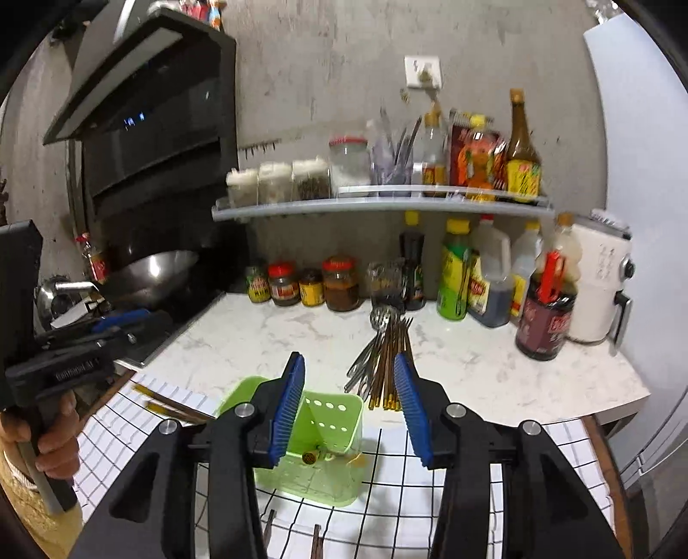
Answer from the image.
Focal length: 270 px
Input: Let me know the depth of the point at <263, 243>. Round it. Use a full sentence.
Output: The estimated depth of the point at <263, 243> from the camera is 74 centimetres.
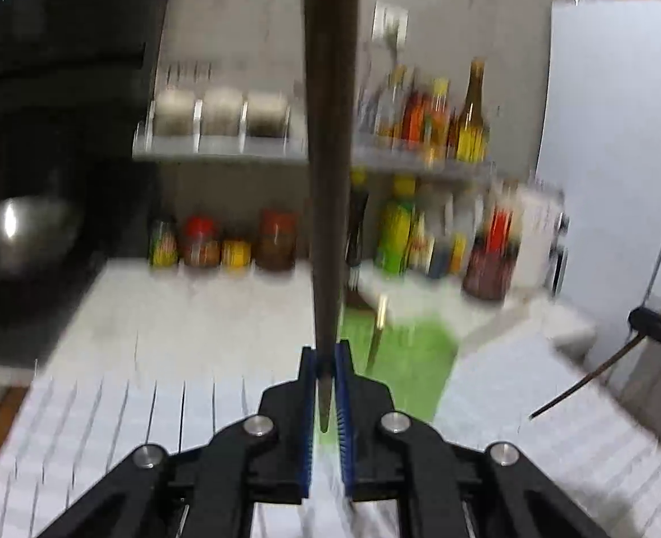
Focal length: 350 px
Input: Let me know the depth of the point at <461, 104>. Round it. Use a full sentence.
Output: The estimated depth of the point at <461, 104> from the camera is 82 centimetres.
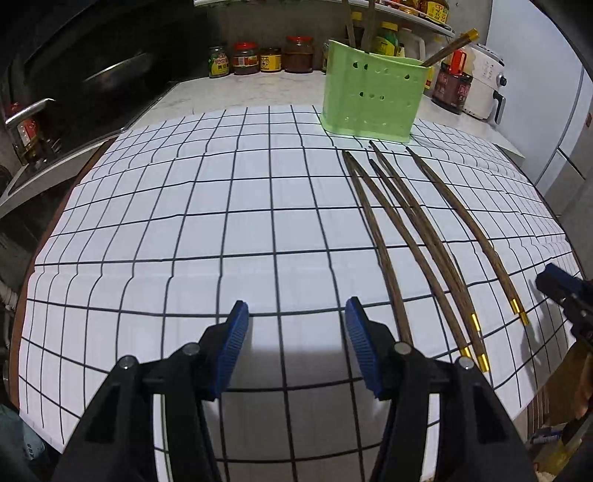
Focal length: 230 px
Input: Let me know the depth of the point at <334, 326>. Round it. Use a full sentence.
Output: The estimated depth of the point at <334, 326> from the camera is 14 centimetres.
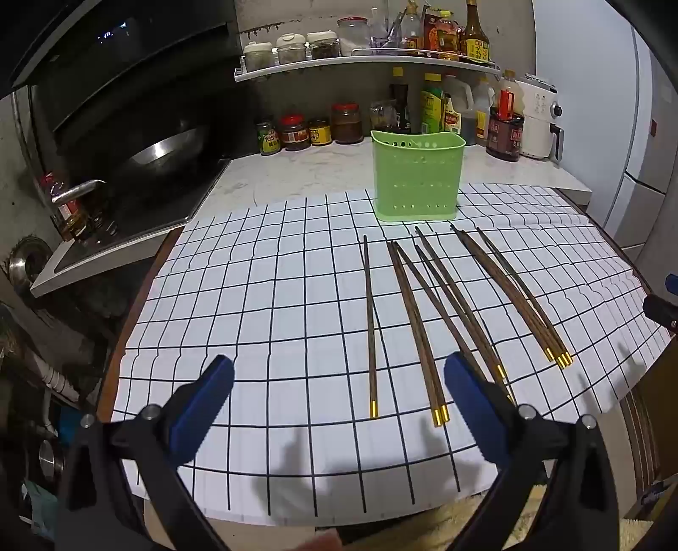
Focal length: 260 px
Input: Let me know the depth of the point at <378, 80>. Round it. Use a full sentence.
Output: The estimated depth of the point at <378, 80> from the camera is 64 centimetres.
